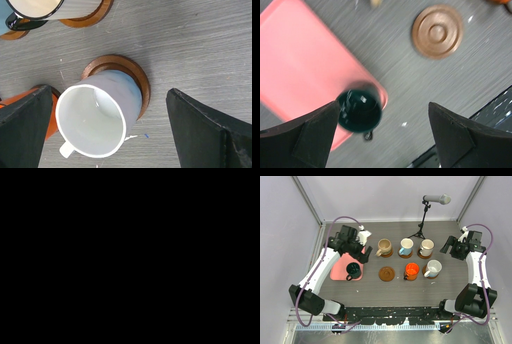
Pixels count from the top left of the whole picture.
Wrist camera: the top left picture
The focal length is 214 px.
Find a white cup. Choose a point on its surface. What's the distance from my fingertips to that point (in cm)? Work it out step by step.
Where the fingertips would meet: at (108, 92), depth ≈ 14.9 cm
White cup: at (96, 115), depth ≈ 31.2 cm
Forward = object depth − fingertip depth = 31.2 − 14.9 = 16.3 cm
Right of the fingertips ≈ -2.1 cm
Down from the fingertips ≈ 5.4 cm
Straight-line distance = √(forward² + right² + down²) = √(16.3² + (-2.1)² + 5.4²) = 17.3 cm
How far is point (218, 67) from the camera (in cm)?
26.7
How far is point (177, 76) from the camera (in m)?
0.287
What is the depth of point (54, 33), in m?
0.342
